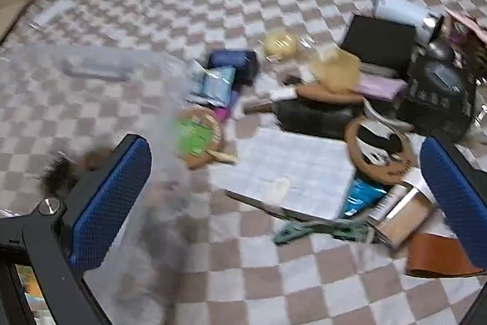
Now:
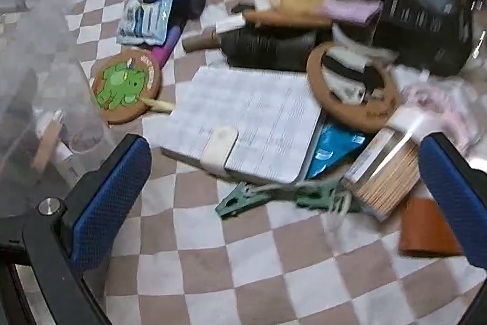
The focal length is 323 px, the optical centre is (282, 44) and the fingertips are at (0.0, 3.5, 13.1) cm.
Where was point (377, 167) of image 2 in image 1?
[393, 211]
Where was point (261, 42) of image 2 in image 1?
[310, 113]
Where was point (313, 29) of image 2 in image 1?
[350, 105]
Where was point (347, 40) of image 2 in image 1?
[375, 113]
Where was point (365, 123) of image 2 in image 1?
[387, 179]
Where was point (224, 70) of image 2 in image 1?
[278, 132]
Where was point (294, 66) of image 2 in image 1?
[335, 134]
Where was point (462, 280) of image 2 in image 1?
[451, 294]
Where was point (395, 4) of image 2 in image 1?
[415, 85]
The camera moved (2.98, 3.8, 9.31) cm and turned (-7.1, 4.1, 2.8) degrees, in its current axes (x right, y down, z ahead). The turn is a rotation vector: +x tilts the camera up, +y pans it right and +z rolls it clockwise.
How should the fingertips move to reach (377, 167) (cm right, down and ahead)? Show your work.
Match in image 1: (393, 211)
Lens distortion: too large to triangulate
Depth by eye ~ 21.9 cm
Right of the camera ~ 7.0 cm
Down from the camera ~ 9.1 cm
From the fingertips = (right, down, depth) - fingertips = (7.0, 9.1, 21.9) - (0.0, 3.5, 13.1) = (7.0, 5.6, 8.8) cm
Between the fingers? no
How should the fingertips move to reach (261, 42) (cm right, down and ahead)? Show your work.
Match in image 1: (310, 113)
Lens distortion: small
With the camera's turn undone = (310, 113) rotated by (7.1, -4.1, -2.8) degrees = (289, 71)
Disparity in y = 71 - 42 = 29 px
Pixels from centre = 71 - 44 = 27 px
Depth = (focal length * move down - pixels from centre * move ahead) / disparity = (323 * 3.8 - 27 * 9.31) / 29 = (1227.4 - 251.37) / 29 = 976.03 / 29 = 33.7 cm
Right of the camera = (x - centre x) * depth / focal length = (261 - 282) * 33.7 / 323 = -2.2 cm
Down from the camera = (y - centre y) * depth / focal length = (42 - 44) * 33.7 / 323 = -0.2 cm
From the fingertips = (right, down, depth) - fingertips = (-2.2, -0.2, 33.7) - (0.0, 3.5, 13.1) = (-2.2, -3.7, 20.6) cm
Between the fingers? no
